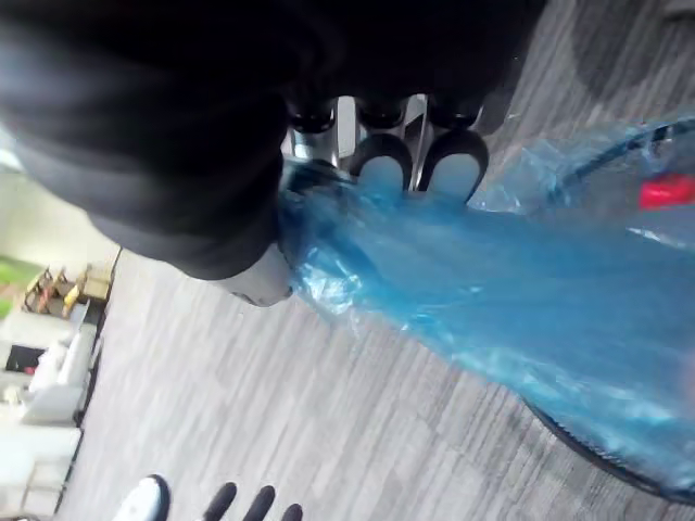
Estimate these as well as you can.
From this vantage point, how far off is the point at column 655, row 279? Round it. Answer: 9 cm
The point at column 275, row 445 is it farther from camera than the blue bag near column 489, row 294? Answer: yes
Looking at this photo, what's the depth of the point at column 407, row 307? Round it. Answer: 9 cm
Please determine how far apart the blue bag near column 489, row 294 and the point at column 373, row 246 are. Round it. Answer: 3 cm
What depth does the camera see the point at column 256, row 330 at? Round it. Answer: 123 cm
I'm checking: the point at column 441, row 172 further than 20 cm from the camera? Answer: no
